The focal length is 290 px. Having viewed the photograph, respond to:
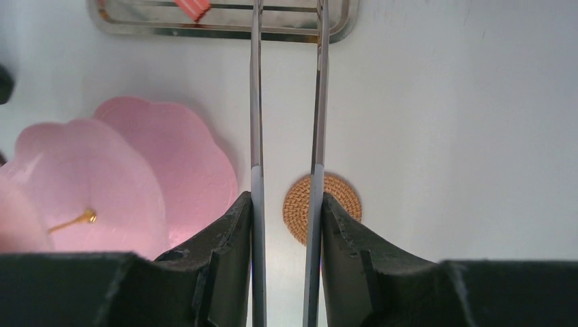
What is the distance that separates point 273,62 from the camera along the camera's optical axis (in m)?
0.37

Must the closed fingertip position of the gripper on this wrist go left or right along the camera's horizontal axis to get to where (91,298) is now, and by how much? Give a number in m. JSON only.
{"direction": "left", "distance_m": 0.020}

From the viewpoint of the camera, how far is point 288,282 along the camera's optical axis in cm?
39.5

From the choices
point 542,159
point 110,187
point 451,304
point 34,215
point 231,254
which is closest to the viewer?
point 451,304

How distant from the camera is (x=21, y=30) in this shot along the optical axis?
408mm

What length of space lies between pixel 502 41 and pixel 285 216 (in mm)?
332

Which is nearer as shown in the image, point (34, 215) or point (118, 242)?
point (34, 215)

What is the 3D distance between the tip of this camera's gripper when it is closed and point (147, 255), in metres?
0.22

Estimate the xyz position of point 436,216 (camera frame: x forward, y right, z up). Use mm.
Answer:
(365, 181, -66)

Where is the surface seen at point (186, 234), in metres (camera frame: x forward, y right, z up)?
(0.403, -0.144, -0.098)

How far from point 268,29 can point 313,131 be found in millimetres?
144

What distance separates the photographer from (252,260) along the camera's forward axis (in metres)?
0.12

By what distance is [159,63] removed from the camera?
1.276ft

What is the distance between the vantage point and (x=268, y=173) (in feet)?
1.26

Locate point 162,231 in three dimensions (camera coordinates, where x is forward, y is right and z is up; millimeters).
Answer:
(282, -124, -66)

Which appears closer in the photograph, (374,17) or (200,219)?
(374,17)

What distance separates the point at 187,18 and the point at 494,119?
402mm

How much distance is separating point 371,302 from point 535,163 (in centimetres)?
40.1

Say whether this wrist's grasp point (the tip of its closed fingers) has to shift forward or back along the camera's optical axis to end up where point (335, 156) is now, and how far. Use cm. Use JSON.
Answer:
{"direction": "forward", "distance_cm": 22.3}

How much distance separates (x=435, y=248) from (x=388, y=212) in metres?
0.07

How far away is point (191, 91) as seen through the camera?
38.7 cm

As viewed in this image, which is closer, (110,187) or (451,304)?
(451,304)

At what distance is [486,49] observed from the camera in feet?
1.12

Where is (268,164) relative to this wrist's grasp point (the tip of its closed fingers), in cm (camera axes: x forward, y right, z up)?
(23.4, -2.9, 1.6)

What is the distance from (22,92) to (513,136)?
2.153 ft

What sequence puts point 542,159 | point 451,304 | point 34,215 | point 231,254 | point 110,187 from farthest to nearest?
point 542,159
point 110,187
point 34,215
point 231,254
point 451,304

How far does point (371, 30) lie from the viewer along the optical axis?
0.35 meters
